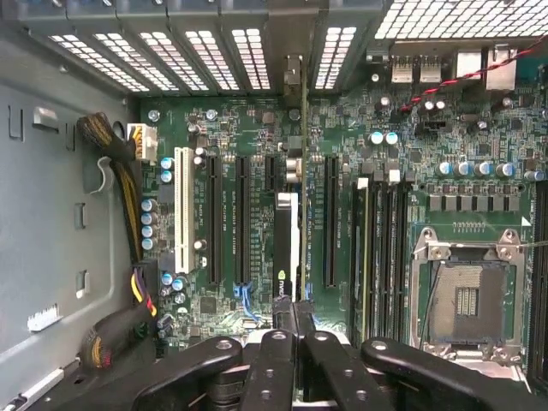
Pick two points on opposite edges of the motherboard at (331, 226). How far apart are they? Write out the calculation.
Physical size ~ 27.3 cm
Endpoints: (143, 229), (538, 223)
Apparent size = sqrt((538 - 143)**2 + (229 - 223)**2) = 395 px
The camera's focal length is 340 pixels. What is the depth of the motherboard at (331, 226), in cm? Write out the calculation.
Distance from the camera = focal length * physical size / apparent size = 340 * 27.3 / 395 = 23.5 cm
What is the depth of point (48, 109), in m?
0.160
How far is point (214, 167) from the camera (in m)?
0.233
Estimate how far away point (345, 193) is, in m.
0.235
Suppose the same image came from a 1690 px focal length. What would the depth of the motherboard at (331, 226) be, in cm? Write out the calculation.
Distance from the camera = focal length * physical size / apparent size = 1690 * 27.3 / 395 = 116.8 cm
